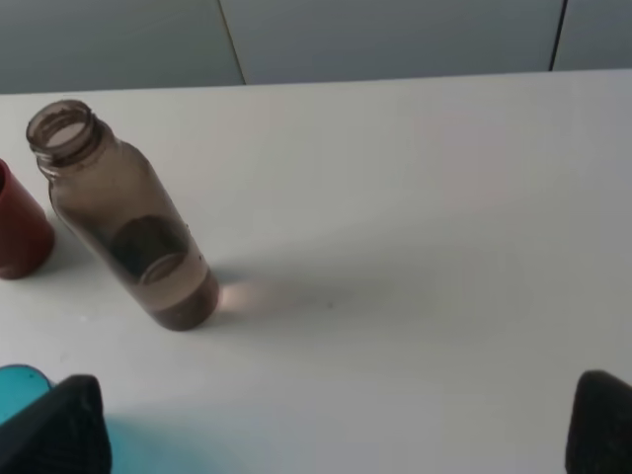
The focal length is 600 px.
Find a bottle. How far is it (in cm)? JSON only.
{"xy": [122, 217], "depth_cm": 38.2}
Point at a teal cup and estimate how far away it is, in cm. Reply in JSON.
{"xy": [23, 382], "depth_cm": 41.0}
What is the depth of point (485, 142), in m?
0.573
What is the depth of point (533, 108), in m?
0.588
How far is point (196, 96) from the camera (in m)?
0.659
